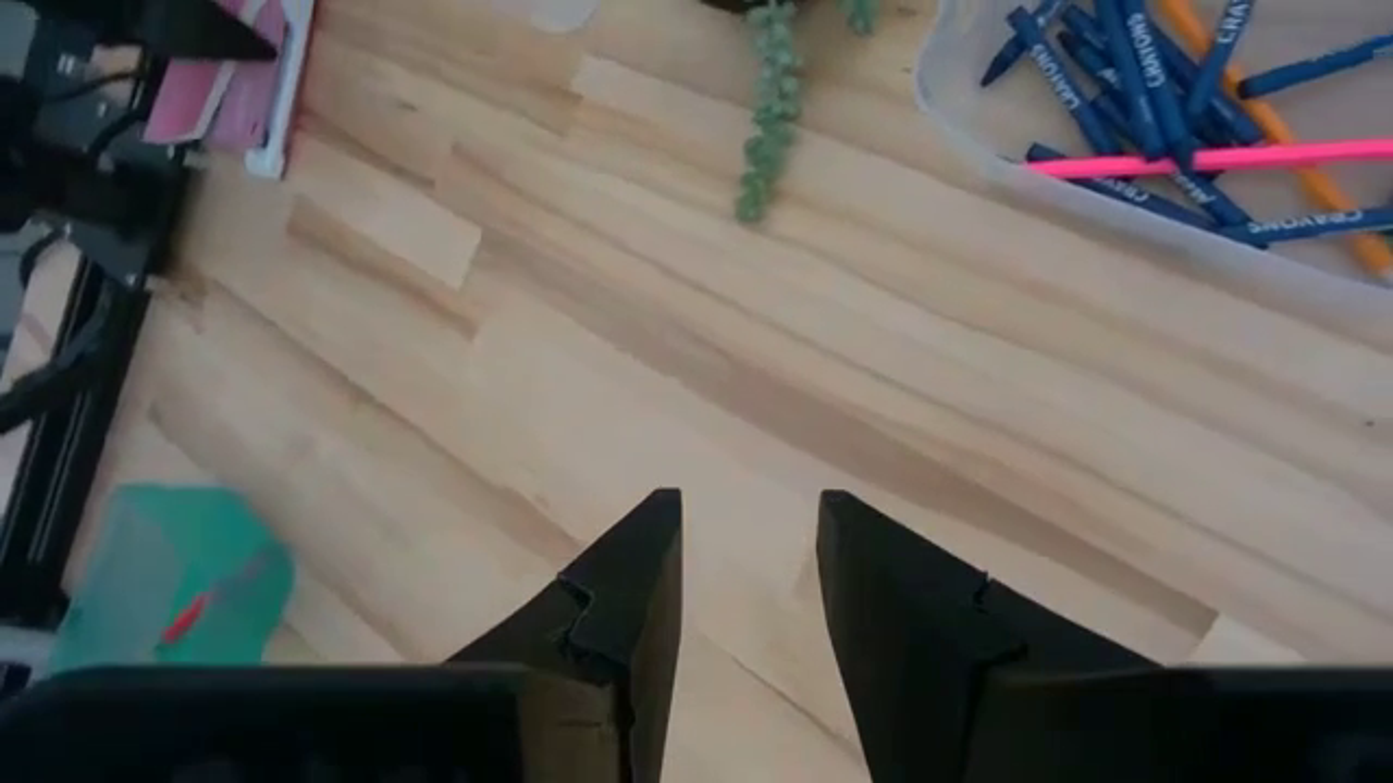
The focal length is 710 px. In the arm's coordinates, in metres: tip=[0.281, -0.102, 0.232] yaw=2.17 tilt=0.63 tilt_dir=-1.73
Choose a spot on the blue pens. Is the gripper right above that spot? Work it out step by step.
Blue pens: at (1132, 88)
Going straight down, the gripper lands at: (958, 463)
Error right in the image ≈ 0.071 m
Error up in the image ≈ 0.149 m
Image right, in the arm's axes = (cos(yaw), sin(yaw)) = (cos(2.17), sin(2.17)) = (-0.564, 0.826)
Image up, in the arm's axes = (-sin(yaw), cos(yaw)) = (-0.826, -0.564)
Move = error right * image right + error up * image up = 0.071 * (-0.564, 0.826) + 0.149 * (-0.826, -0.564) = (-0.163, -0.025) m
New position = tip + move = (0.281, -0.102) + (-0.163, -0.025) = (0.118, -0.127) m
Length of the move = sqrt((-0.163)^2 + (-0.025)^2) = 0.165 m
Lined up (within 0.02 m)? 0.165 >= 0.02, so no
